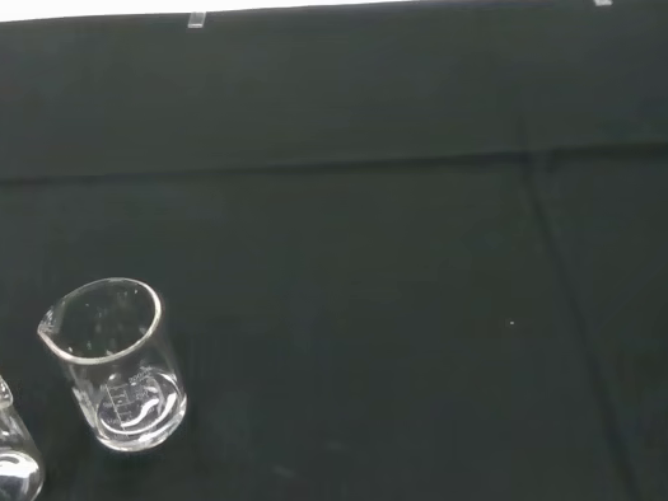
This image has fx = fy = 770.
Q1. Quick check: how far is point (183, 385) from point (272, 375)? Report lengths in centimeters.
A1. 6.3cm.

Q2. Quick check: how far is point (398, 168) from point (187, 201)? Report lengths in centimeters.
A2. 19.7cm.

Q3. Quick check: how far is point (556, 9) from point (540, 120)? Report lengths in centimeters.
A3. 25.0cm.

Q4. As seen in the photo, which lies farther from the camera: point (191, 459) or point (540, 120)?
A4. Point (540, 120).

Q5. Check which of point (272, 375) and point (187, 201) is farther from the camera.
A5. Point (187, 201).

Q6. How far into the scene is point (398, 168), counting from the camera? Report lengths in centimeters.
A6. 72.7cm.

